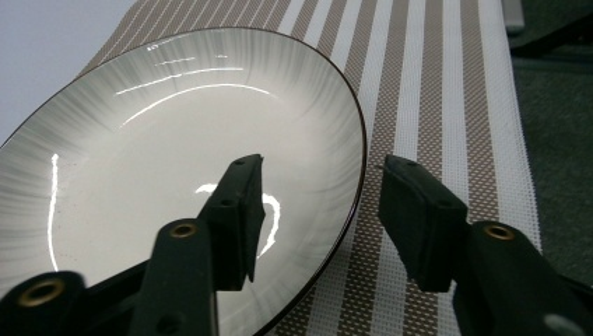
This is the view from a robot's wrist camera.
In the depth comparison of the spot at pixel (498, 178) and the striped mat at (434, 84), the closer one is the spot at pixel (498, 178).
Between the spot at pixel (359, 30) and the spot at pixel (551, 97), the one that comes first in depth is the spot at pixel (359, 30).
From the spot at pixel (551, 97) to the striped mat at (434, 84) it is 68.7 centimetres.
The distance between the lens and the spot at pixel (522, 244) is 6.1 centimetres.
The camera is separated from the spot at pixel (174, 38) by 19.1 centimetres.
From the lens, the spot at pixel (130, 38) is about 25.1 centimetres away.
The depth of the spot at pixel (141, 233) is 14.7 centimetres.
